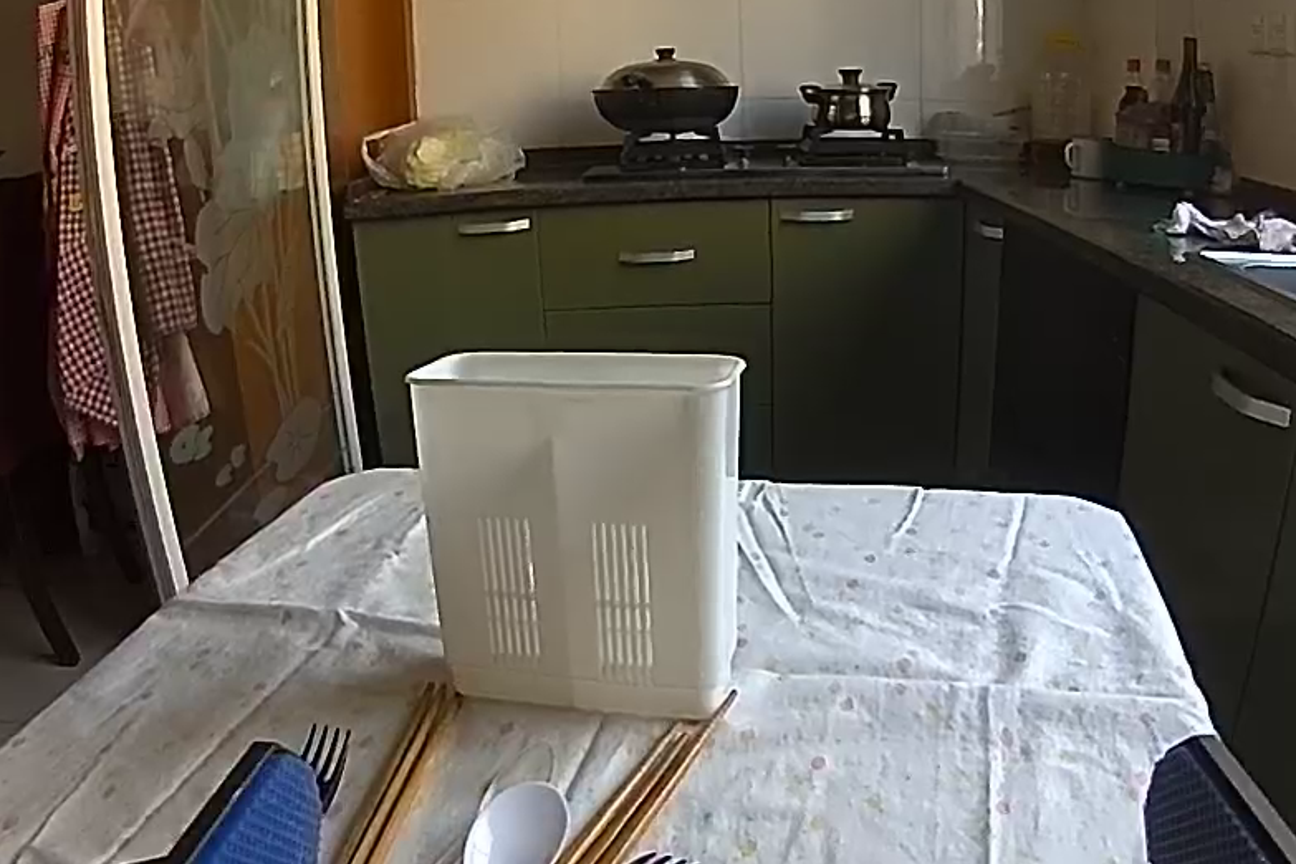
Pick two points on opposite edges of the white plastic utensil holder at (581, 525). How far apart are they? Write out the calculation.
True size ≈ 14.1 cm
Edge pixels: (427, 533), (736, 537)
Size in pixels = √((736 − 427)² + (537 − 533)²) = 309 px
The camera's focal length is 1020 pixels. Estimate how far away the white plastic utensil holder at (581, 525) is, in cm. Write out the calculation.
Depth = focal length × true size / size in pixels = 1020 × 14.1 / 309 = 46.5 cm
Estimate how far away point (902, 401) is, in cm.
218.1
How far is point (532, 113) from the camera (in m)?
2.447
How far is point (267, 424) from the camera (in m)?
1.680
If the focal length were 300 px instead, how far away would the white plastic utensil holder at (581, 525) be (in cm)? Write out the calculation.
Depth = focal length × true size / size in pixels = 300 × 14.1 / 309 = 13.7 cm
